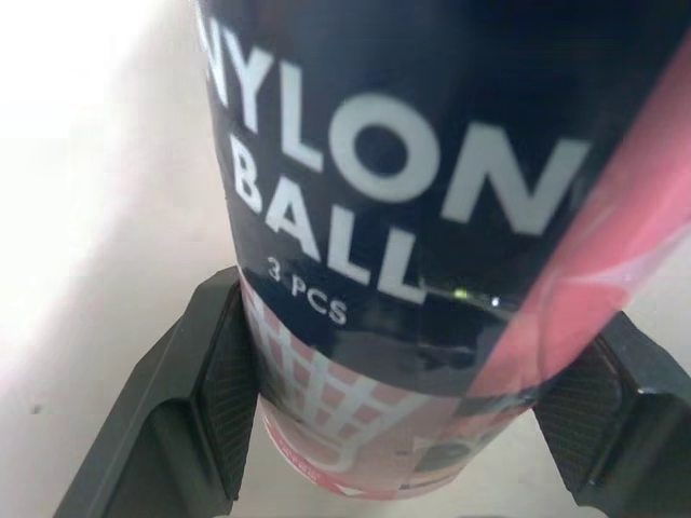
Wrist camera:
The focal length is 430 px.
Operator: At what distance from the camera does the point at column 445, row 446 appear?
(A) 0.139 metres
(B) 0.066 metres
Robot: B
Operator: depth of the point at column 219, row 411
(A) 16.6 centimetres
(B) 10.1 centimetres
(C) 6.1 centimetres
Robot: C
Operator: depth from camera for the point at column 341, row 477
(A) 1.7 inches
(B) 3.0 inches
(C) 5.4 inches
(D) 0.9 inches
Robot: B
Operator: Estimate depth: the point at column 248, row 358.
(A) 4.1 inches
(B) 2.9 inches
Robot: B
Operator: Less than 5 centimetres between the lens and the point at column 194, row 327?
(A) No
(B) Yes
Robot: A
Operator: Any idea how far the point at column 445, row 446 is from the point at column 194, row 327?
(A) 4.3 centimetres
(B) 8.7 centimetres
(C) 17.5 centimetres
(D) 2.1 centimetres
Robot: A
